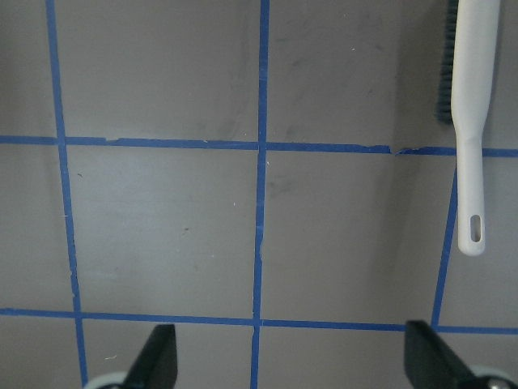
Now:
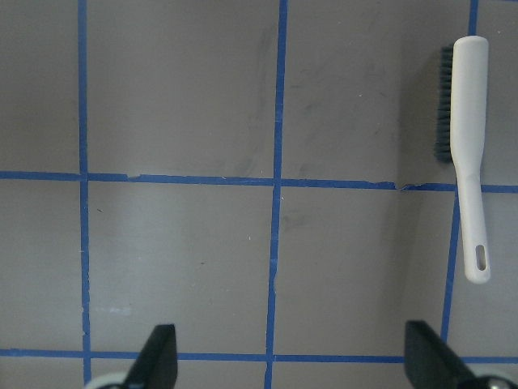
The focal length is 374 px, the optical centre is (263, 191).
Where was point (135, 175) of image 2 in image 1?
[114, 138]
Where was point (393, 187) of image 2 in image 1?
[388, 151]
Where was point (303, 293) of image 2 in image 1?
[291, 260]
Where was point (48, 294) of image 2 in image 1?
[37, 258]
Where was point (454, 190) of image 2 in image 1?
[454, 155]
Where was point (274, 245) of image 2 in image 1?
[260, 211]
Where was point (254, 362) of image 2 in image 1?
[241, 326]
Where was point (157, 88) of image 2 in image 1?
[131, 44]
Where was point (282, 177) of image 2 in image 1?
[268, 140]
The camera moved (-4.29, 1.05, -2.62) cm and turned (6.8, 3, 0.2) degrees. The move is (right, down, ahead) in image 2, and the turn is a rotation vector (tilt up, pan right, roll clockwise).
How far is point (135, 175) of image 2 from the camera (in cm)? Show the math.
In image 1: (114, 138)
Lens distortion: small
Without the rotation = (114, 138) rotated by (-6.8, -3, -0.2) degrees = (92, 183)
Disparity in x = 92 - 135 = -43 px
Pixels from centre = 92 - 263 = -171 px
Depth = (focal length * move right - pixels from centre * move ahead) / disparity = (374 * (-4.29) - (-171) * (-2.62)) / (-43) = (-1604.46 - 448.02) / (-43) = -2052.48 / (-43) = 47.7 cm
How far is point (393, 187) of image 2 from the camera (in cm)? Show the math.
In image 1: (388, 151)
Lens distortion: small
Without the rotation = (388, 151) rotated by (-6.8, -3, -0.2) degrees = (366, 195)
Disparity in x = 366 - 393 = -27 px
Pixels from centre = 366 - 263 = 103 px
Depth = (focal length * move right - pixels from centre * move ahead) / disparity = (374 * (-4.29) - 103 * (-2.62)) / (-27) = (-1604.46 - (-269.86)) / (-27) = -1334.6 / (-27) = 49.4 cm
